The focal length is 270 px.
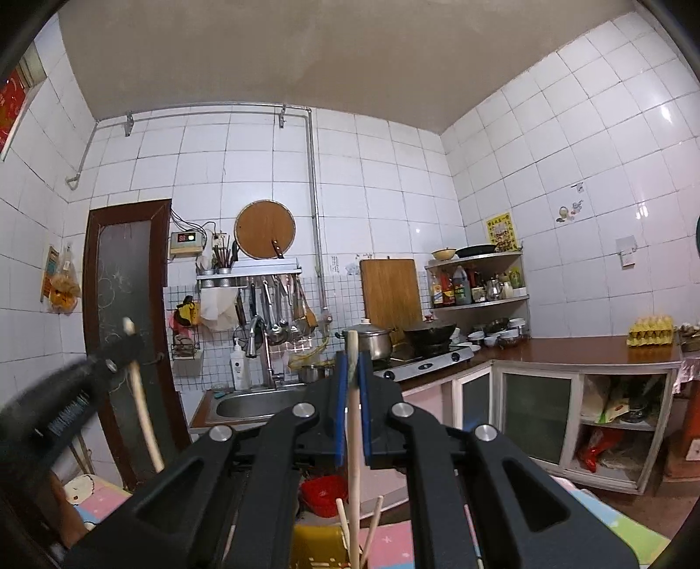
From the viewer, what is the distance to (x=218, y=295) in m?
1.253

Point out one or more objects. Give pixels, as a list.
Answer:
- yellow basket [315,545]
- corner counter [591,355]

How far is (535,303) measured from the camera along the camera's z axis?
160.5 centimetres

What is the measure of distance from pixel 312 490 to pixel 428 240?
72.99 inches

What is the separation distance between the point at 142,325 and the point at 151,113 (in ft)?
5.065

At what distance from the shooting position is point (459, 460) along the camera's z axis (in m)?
0.057

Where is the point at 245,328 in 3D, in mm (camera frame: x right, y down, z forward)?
(-579, 223, 1389)

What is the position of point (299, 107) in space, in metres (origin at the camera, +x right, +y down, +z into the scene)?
(-0.394, -1.387, 1.721)

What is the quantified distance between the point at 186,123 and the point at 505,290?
254.3 cm

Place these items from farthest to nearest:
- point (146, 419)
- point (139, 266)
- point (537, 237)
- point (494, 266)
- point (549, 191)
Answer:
1. point (494, 266)
2. point (537, 237)
3. point (549, 191)
4. point (139, 266)
5. point (146, 419)

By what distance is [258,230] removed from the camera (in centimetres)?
150.5

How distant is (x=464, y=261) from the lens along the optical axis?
1.792 metres

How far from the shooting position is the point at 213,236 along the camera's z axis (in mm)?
1391

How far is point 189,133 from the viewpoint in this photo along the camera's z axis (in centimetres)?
139.1

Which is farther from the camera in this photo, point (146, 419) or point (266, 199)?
point (266, 199)

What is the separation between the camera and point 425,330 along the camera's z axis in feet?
4.606

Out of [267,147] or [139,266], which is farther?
[267,147]

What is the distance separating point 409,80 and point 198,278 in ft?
6.445
